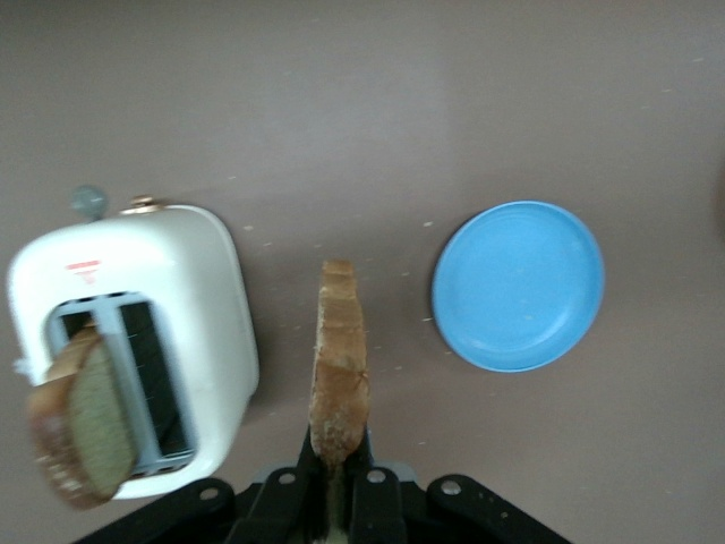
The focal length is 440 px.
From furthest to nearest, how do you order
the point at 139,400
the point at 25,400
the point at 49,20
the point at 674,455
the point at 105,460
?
the point at 674,455
the point at 25,400
the point at 49,20
the point at 139,400
the point at 105,460

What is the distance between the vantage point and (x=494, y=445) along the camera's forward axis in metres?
0.560

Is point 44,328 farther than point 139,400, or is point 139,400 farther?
point 139,400

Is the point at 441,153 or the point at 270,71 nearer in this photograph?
the point at 270,71

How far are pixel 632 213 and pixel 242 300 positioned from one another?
1.508ft

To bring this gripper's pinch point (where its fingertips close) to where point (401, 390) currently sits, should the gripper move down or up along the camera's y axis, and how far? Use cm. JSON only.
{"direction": "down", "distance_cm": 7.5}

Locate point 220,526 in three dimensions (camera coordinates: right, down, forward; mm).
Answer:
(-36, 61, 106)

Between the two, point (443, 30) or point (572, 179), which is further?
point (572, 179)

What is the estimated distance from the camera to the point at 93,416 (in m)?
0.294

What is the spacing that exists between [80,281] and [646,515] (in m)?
0.741

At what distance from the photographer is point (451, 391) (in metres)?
0.538

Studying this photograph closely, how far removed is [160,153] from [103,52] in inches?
4.10

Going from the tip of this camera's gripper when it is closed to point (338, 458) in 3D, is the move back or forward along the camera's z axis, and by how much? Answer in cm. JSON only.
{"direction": "back", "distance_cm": 3.8}

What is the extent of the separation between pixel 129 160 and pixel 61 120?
7.1 cm

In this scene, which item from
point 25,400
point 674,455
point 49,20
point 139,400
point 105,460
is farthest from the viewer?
point 674,455

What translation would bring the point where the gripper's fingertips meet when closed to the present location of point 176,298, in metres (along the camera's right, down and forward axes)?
(-0.129, -0.046, 0.155)

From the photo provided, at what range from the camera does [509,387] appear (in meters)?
0.545

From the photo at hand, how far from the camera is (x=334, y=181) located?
1.546 feet

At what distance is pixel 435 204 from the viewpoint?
0.488 meters

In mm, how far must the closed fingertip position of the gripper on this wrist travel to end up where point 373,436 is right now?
400

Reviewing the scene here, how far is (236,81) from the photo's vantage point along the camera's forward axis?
1.444ft

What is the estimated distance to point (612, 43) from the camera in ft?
1.546

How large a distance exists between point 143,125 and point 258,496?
0.438 metres

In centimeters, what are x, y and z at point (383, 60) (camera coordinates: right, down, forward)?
(1.8, -22.3, 45.1)

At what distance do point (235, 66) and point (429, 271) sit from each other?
29.7 centimetres

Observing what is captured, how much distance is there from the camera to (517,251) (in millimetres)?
502

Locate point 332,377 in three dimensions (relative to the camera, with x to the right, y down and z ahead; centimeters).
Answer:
(-1.1, 3.2, 13.7)
